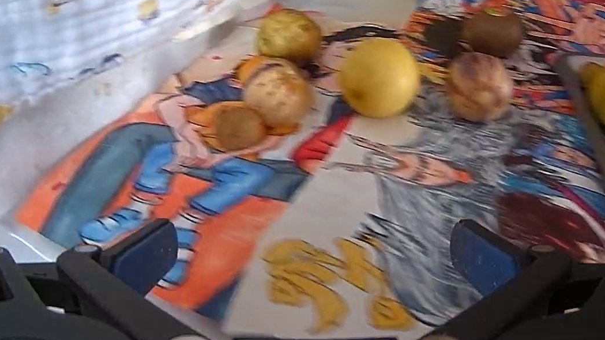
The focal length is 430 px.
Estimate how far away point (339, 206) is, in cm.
22.1
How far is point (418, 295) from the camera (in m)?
0.162
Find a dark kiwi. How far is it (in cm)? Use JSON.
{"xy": [492, 34], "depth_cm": 37.2}
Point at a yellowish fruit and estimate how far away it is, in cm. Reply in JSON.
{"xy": [289, 34], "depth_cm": 35.0}
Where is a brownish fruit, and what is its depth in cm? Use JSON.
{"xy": [478, 87], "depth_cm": 27.5}
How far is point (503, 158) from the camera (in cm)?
25.8
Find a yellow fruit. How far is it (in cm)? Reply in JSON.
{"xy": [380, 77], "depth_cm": 28.5}
